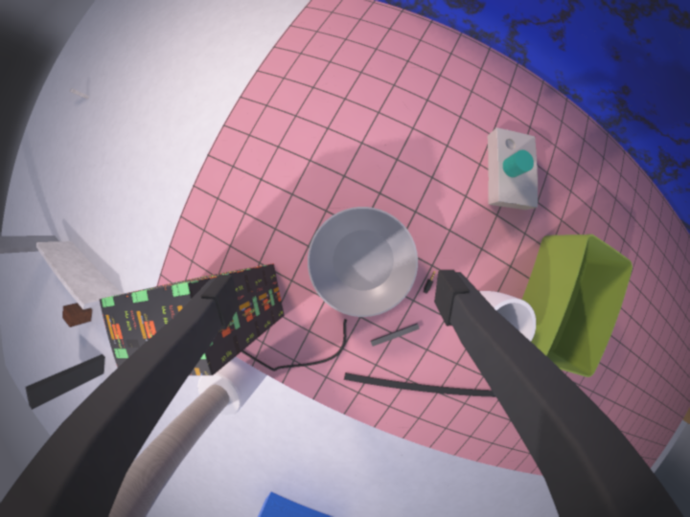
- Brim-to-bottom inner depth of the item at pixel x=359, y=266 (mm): 41 millimetres
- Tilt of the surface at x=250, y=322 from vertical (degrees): 0 deg
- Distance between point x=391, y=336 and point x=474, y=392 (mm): 179 millimetres
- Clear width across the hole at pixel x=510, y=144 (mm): 17 millimetres
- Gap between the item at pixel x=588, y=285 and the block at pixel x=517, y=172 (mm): 54 millimetres
